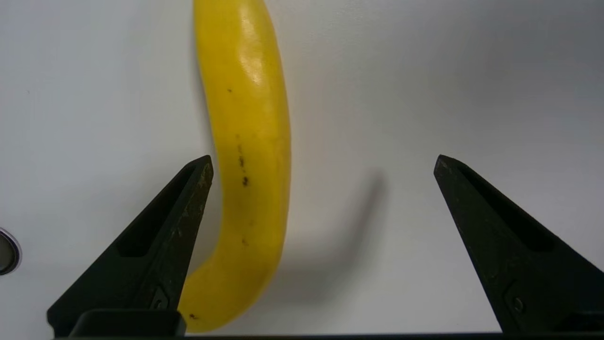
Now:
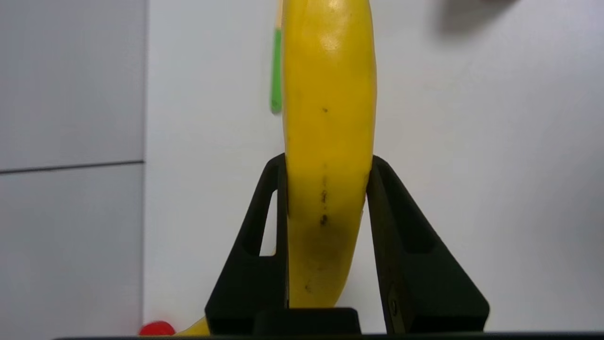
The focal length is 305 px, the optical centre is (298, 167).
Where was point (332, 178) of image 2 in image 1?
moved
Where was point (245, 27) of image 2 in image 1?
out of view
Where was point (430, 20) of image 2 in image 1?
out of view
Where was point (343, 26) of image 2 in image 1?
moved
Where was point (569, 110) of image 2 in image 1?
out of view
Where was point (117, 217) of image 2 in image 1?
out of view
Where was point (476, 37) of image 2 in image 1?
out of view
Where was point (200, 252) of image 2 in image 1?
out of view
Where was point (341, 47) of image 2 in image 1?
moved
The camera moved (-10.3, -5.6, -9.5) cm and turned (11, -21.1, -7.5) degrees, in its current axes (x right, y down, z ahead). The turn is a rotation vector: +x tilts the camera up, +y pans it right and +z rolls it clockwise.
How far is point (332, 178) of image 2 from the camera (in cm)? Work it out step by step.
Match in image 1: it moved, so can't triangulate
Depth by eye ≈ 10.5 cm
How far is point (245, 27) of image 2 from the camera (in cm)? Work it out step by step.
Match in image 1: out of view, so can't triangulate
Depth by eye ≈ 31.9 cm
